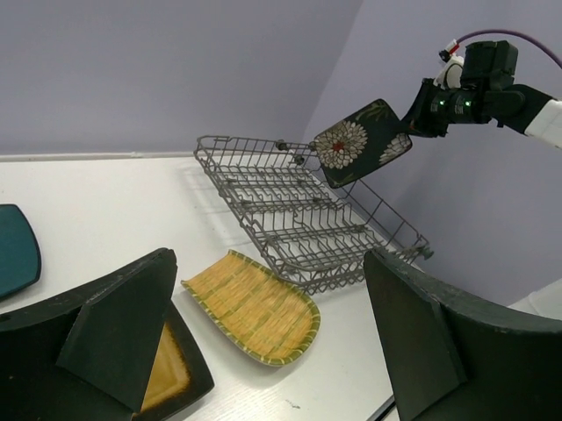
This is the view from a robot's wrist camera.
farther from camera: the rack located at <298, 219> or the yellow ribbed plate located at <255, 307>? the rack
farther from camera: pixel <114, 288> or pixel <101, 197>? pixel <101, 197>
farther from camera: pixel <362, 13> or pixel <157, 106>? pixel <362, 13>
